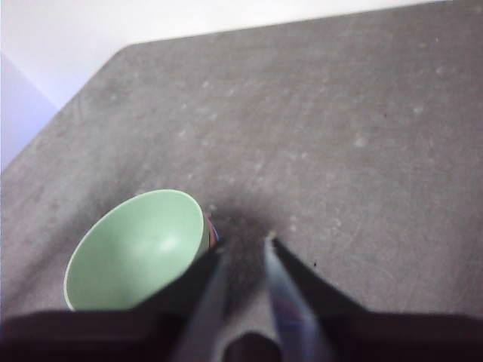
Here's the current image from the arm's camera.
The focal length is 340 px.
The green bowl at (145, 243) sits 30.6 centimetres from the gripper's fingertips.
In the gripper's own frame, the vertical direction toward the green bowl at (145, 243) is down.
